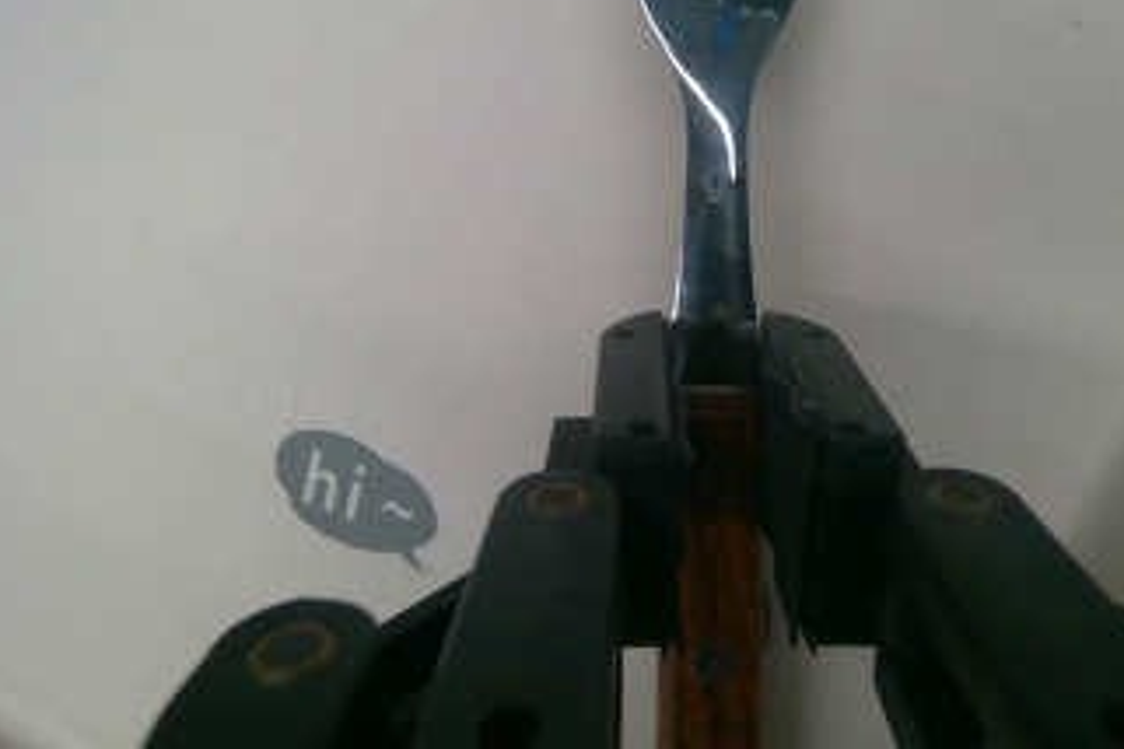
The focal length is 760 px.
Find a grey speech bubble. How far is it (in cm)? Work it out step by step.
Pixel: (348, 491)
Endpoints: (277, 455), (437, 535)
Size in pixels = √((437 - 277)² + (535 - 455)²) = 179 px
Actual size ≈ 3.3 cm
Depth = focal length × actual size / size in pixels = 760 × 3.3 / 179 = 14.0 cm
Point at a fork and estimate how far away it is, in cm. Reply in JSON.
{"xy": [712, 120], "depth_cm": 9.2}
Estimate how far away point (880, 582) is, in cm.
7.4
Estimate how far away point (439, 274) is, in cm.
12.9
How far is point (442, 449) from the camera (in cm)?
13.1
